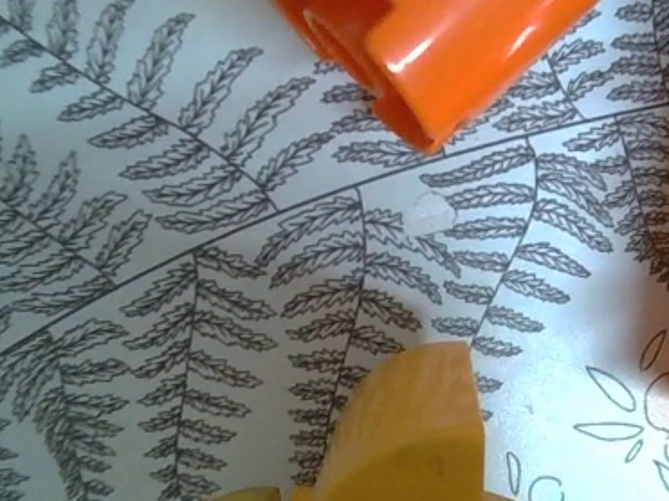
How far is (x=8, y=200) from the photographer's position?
9.6 centimetres

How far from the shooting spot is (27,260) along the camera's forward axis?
0.10 metres

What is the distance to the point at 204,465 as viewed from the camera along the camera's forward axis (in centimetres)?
10.3

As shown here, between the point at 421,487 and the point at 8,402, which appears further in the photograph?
the point at 8,402

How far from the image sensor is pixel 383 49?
67 mm

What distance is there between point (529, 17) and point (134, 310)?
6.4cm

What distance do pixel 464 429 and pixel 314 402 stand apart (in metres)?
0.04

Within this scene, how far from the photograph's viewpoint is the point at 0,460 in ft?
0.33

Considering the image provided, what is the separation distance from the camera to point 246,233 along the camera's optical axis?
0.10 m

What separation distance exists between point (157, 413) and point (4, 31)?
56 millimetres

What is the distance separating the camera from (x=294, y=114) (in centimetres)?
9.7

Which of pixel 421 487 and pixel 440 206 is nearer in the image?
pixel 421 487

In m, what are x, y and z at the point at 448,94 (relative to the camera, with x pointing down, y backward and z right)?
(-0.016, -0.071, 0.012)

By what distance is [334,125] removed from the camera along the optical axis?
3.84 inches

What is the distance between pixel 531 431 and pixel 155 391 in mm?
56

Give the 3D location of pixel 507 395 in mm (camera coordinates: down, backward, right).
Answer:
(22, -104, 26)

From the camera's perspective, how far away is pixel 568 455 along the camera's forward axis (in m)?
0.11

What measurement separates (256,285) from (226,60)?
0.03 m

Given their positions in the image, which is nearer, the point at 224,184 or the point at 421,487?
the point at 421,487

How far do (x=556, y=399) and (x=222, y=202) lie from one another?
0.06 m

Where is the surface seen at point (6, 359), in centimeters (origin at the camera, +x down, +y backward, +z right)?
(1.5, -9.9, -4.6)
